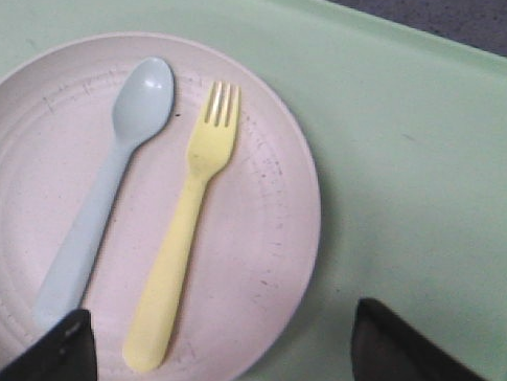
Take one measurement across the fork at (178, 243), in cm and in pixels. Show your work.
Physical size ≈ 15.9 cm
Edges: (137, 369), (230, 85)
Size in pixels = √((230 − 137)² + (369 − 85)²) = 299 px
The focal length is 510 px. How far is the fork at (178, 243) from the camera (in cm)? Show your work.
Distance from the camera = focal length × physical size ÷ size in pixels = 510 × 15.9 ÷ 299 = 27.1 cm
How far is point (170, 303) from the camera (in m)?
0.262
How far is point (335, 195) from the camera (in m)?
0.290
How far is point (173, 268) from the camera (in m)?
0.268
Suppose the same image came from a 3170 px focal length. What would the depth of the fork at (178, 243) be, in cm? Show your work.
Distance from the camera = focal length × physical size ÷ size in pixels = 3170 × 15.9 ÷ 299 = 168.6 cm
